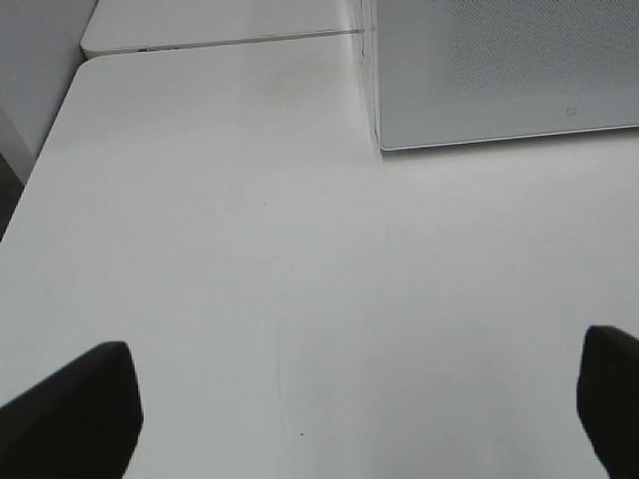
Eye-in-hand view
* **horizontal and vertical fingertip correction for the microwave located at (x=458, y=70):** Right: 88 mm, then up: 44 mm.
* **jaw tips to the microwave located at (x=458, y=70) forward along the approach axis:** 388 mm.
